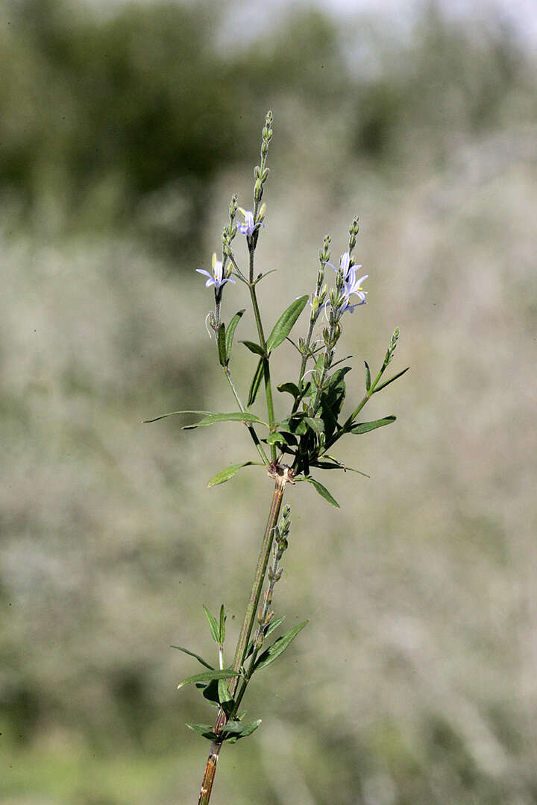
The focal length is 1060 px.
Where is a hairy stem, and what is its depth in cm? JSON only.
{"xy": [264, 348], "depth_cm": 48.8}
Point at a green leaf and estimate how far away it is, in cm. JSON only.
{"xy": [225, 419], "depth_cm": 49.6}
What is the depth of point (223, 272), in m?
0.51
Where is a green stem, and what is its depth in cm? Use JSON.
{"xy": [259, 579], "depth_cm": 46.8}
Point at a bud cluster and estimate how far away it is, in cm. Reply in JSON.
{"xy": [262, 168], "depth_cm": 48.8}
